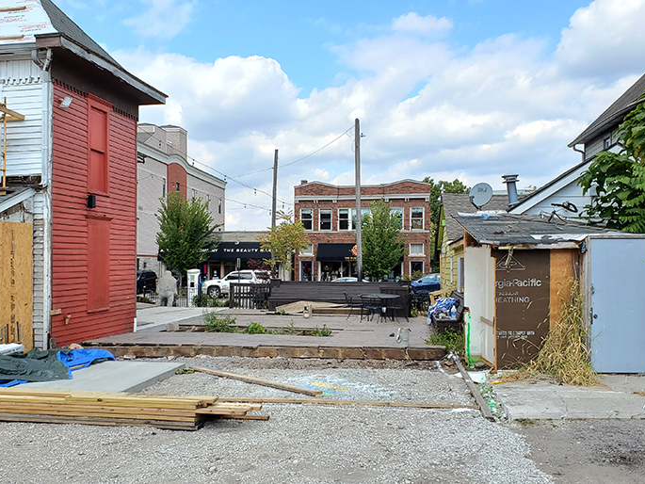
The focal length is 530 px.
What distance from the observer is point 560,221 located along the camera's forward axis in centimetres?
1137

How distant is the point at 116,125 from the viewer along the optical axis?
13.6 m

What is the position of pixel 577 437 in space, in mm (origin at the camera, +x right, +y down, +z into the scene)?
(2897, 2218, 5998)

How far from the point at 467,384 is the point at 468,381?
0.06m

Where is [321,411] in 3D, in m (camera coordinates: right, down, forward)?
(-0.01, 2.31, 7.18)

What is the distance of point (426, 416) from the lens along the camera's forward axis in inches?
275

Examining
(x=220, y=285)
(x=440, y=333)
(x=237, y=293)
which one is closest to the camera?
(x=440, y=333)

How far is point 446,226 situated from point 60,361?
46.2 ft

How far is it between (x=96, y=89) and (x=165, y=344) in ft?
20.6

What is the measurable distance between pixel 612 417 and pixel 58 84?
1188cm

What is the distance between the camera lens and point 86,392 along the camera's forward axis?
23.3 ft

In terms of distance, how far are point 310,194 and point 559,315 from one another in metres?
35.4

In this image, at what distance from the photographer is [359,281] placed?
81.2 ft

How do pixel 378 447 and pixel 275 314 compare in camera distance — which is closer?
pixel 378 447

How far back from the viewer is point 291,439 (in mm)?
6041

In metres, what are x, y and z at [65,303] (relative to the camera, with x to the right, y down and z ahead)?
(-5.58, 1.34, 11.53)

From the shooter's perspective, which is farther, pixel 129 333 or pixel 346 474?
pixel 129 333

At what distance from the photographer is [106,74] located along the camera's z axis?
1266cm

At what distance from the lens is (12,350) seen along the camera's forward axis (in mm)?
9682

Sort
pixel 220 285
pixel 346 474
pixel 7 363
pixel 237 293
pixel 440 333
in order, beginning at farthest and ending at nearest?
pixel 220 285 → pixel 237 293 → pixel 440 333 → pixel 7 363 → pixel 346 474

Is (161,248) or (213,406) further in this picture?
(161,248)

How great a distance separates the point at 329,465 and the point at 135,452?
6.78ft

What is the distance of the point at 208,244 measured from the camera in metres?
33.4
